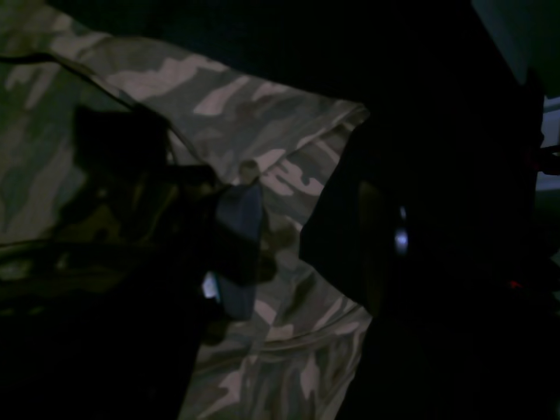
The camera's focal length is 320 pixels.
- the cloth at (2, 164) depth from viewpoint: 165mm
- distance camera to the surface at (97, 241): 183mm
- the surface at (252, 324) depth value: 222mm
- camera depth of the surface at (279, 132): 253mm
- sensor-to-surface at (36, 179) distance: 172mm
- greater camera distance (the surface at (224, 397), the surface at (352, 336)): the surface at (352, 336)
